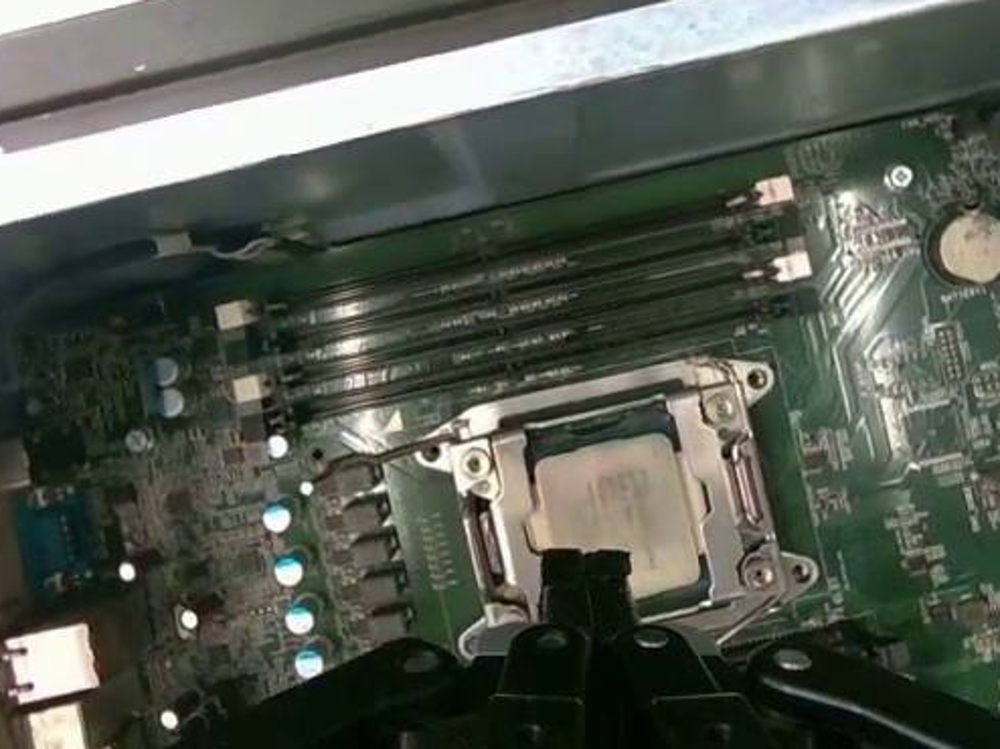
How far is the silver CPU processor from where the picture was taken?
Roughly 0.218 m.
